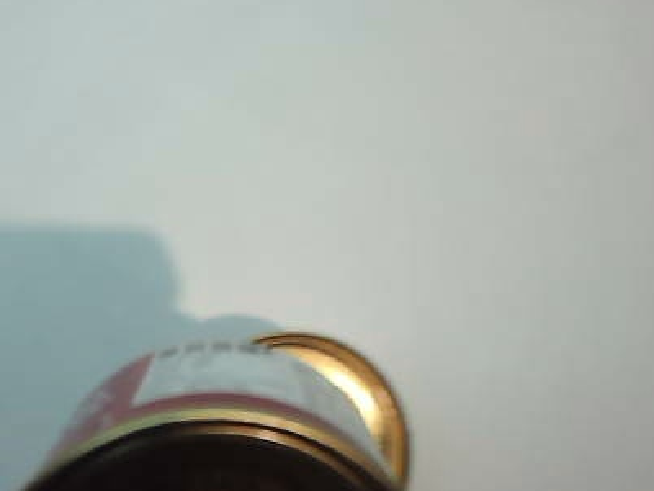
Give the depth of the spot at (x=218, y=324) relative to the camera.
229 millimeters
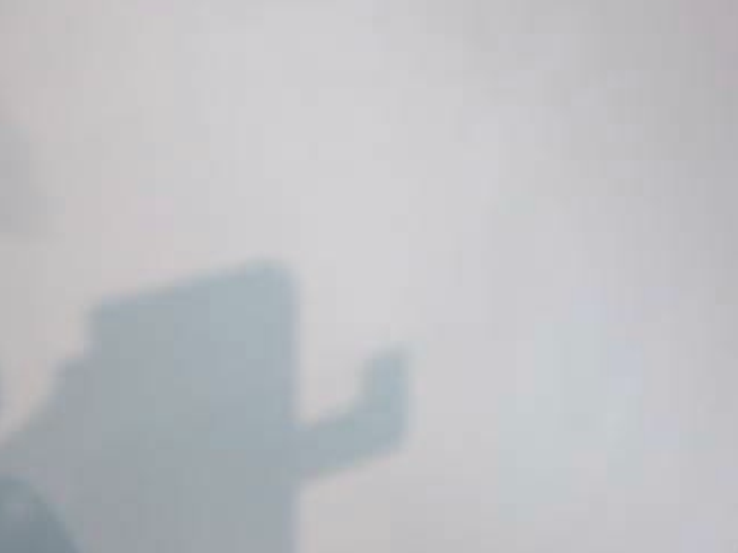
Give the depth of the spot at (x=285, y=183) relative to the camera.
128 millimeters
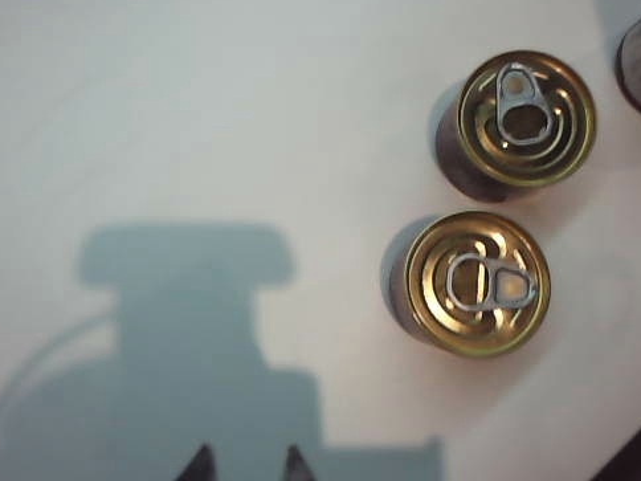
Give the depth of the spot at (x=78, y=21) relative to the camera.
264 millimeters
